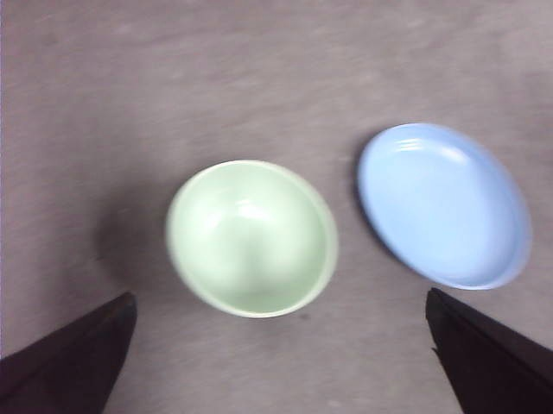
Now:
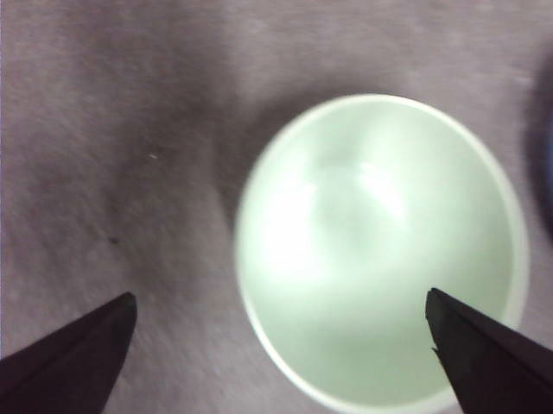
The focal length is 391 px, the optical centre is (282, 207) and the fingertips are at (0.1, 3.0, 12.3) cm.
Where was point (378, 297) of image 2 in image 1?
[262, 273]
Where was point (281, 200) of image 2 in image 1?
[197, 220]
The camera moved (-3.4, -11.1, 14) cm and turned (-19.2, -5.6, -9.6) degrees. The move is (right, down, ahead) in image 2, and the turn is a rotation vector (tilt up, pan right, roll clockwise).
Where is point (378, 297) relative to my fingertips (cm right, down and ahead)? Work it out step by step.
Same point in image 1: (262, 273)
Lens distortion: small
Without the rotation = (262, 273) rotated by (19.2, 5.6, 9.6) degrees = (301, 140)
Disparity in y = 140 - 297 = -157 px
Pixels from centre = 140 - 207 = -67 px
Depth = (focal length * move down - pixels from centre * move ahead) / disparity = (391 * (-11.1) - (-67) * 14) / (-157) = (-4340.1 - (-938)) / (-157) = -3402.1 / (-157) = 21.7 cm
Right of the camera = (x - centre x) * depth / focal length = (378 - 282) * 21.7 / 391 = 5.3 cm
Down from the camera = (y - centre y) * depth / focal length = (297 - 207) * 21.7 / 391 = 5.0 cm
From the fingertips = (right, down, depth) - fingertips = (5.3, 5.0, 21.7) - (0.1, 3.0, 12.3) = (5.2, 2.0, 9.4) cm
Is that point where the fingertips would close? no
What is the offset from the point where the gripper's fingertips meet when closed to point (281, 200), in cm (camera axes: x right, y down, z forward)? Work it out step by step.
Same point in image 1: (197, 220)
Lens distortion: small
Without the rotation = (197, 220) rotated by (19.2, 5.6, 9.6) degrees = (243, 75)
Disparity in y = 75 - 200 = -125 px
Pixels from centre = 75 - 207 = -132 px
Depth = (focal length * move down - pixels from centre * move ahead) / disparity = (391 * (-11.1) - (-132) * 14) / (-125) = (-4340.1 - (-1848)) / (-125) = -2492.1 / (-125) = 19.9 cm
Right of the camera = (x - centre x) * depth / focal length = (281 - 282) * 19.9 / 391 = -0.1 cm
Down from the camera = (y - centre y) * depth / focal length = (200 - 207) * 19.9 / 391 = -0.4 cm
From the fingertips = (right, down, depth) - fingertips = (-0.1, -0.4, 19.9) - (0.1, 3.0, 12.3) = (-0.2, -3.4, 7.6) cm
Is that point where the fingertips would close? no
